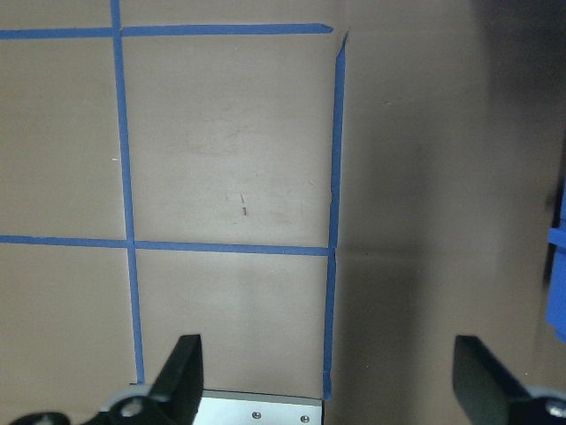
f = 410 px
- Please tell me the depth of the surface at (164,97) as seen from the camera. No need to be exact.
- about 44 centimetres
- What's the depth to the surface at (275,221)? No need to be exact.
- about 45 centimetres
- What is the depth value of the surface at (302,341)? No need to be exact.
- about 48 centimetres
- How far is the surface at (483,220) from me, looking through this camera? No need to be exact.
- about 43 centimetres
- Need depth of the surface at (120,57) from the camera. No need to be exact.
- about 43 centimetres
